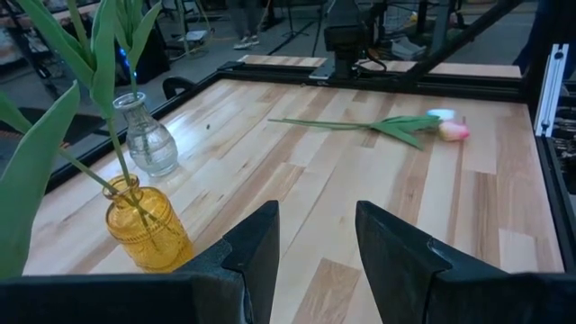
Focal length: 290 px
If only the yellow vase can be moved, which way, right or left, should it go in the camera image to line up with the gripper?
Right

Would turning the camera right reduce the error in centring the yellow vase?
No

